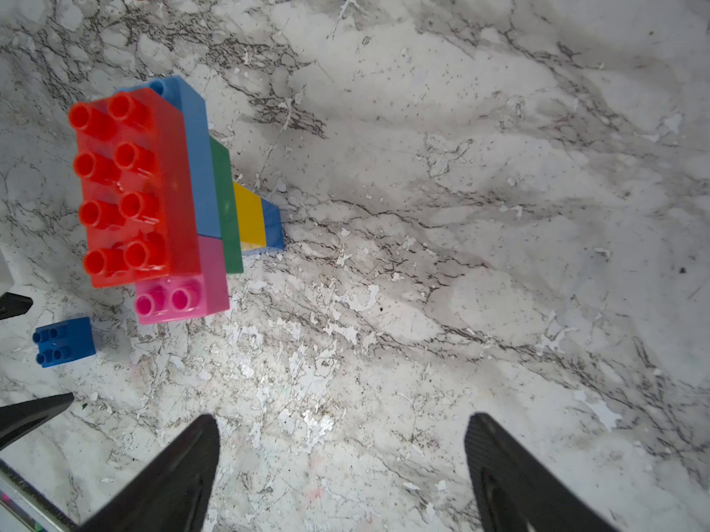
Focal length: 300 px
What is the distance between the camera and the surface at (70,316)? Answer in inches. About 9.6 inches from the camera.
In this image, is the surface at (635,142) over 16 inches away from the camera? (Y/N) N
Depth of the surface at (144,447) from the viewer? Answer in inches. The camera is 9.4 inches from the surface at (144,447).
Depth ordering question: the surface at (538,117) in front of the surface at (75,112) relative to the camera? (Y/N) N
